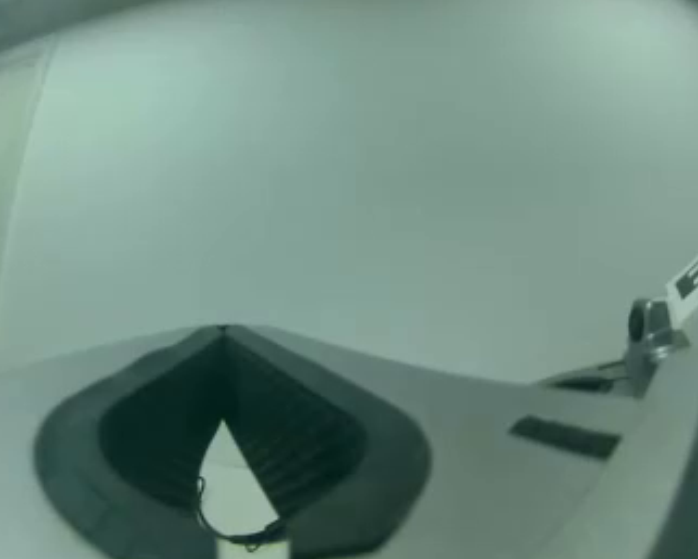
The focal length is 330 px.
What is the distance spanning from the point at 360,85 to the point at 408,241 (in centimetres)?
38.8

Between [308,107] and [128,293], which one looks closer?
[128,293]

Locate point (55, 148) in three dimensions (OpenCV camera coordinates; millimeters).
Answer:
(-776, -312, 589)

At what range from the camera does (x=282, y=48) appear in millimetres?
704

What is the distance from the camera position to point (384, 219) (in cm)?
71.3

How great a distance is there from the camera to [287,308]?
675mm

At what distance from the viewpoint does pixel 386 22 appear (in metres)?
0.75

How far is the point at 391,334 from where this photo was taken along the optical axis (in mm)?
703

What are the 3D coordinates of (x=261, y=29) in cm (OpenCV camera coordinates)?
(-19.5, -67.3, 69.9)

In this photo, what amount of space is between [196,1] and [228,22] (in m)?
0.17

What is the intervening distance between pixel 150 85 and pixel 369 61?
59.8 centimetres

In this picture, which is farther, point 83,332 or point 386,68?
point 386,68

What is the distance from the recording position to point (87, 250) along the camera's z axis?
60.6 centimetres

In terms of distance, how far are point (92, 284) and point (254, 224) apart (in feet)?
1.34

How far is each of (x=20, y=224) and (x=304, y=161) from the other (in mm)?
777

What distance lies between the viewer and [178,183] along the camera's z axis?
25.51 inches

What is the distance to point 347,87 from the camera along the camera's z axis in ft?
2.37

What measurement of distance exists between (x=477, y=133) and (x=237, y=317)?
688 millimetres

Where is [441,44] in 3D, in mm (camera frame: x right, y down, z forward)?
(296, -594, 771)

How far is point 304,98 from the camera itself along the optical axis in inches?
27.72

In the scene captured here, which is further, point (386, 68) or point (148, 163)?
point (386, 68)
